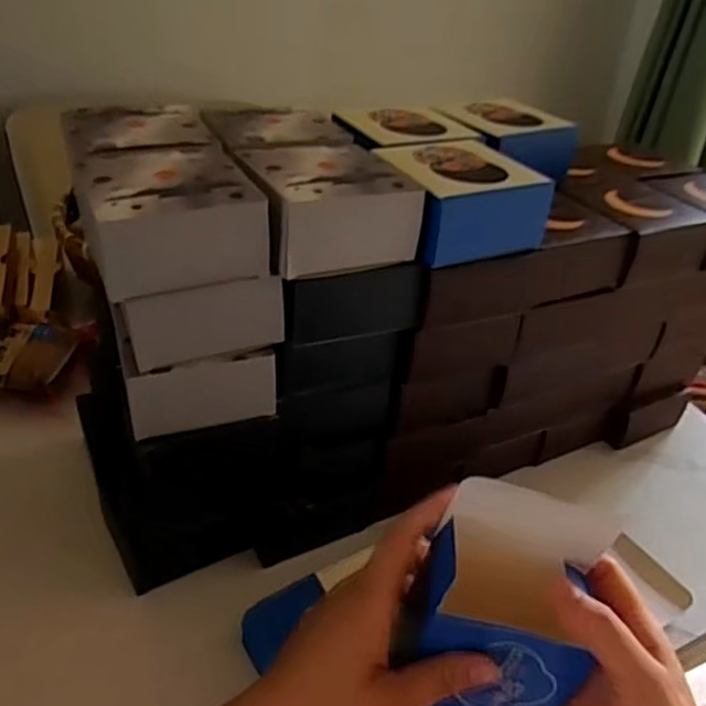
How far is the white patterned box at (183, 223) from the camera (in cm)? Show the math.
Edge pixels: (81, 223), (268, 223)
True size ~ 10.1 cm
Size in pixels = 268 - 81 = 187 px
Focal length ~ 680 px
Distance = focal length * true size / size in pixels = 680 * 10.1 / 187 = 36.7 cm
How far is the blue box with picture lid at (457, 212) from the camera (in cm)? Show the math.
Edge pixels: (374, 151), (541, 243)
True size ~ 12.2 cm
Size in pixels = sqrt((541 - 374)**2 + (243 - 151)**2) = 191 px
Distance = focal length * true size / size in pixels = 680 * 12.2 / 191 = 43.4 cm
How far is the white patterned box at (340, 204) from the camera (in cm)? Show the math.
Edge pixels: (234, 153), (414, 258)
True size ~ 12.5 cm
Size in pixels = sqrt((414 - 234)**2 + (258 - 153)**2) = 208 px
Distance = focal length * true size / size in pixels = 680 * 12.5 / 208 = 40.9 cm
